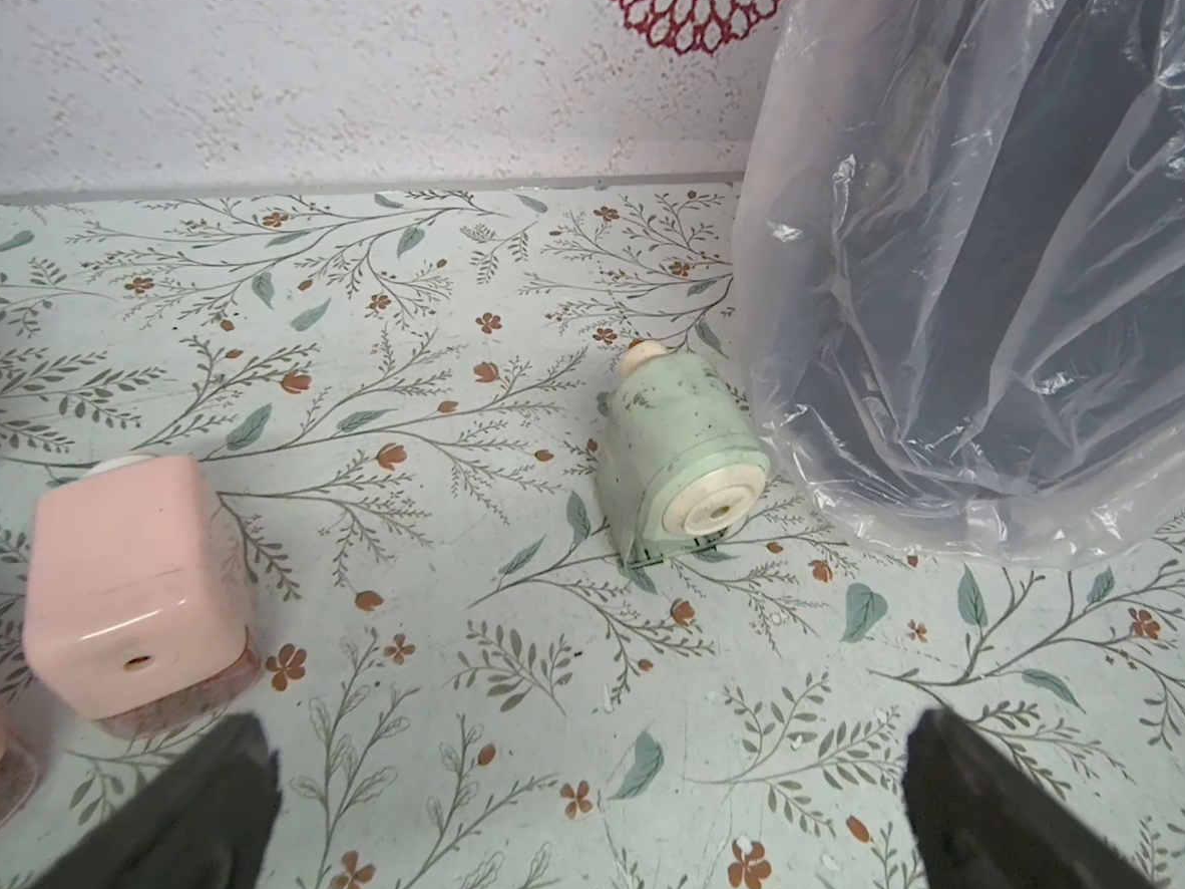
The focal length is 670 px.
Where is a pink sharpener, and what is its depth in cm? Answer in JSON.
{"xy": [141, 643], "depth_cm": 21.6}
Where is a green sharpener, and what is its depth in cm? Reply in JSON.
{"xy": [683, 456], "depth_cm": 26.7}
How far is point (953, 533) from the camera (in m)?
0.318
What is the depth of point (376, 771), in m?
0.259
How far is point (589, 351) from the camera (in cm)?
41.4
